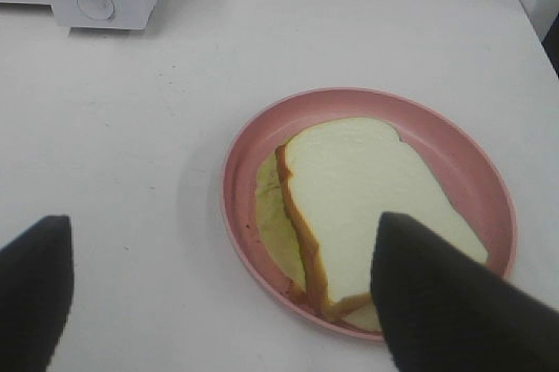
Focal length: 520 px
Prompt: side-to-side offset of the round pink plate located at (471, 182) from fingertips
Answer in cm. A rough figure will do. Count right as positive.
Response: +20

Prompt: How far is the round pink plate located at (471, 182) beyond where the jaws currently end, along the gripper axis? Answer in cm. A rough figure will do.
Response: 26

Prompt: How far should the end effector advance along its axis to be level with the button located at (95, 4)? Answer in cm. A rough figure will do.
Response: 42

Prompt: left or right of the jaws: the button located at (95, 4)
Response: left

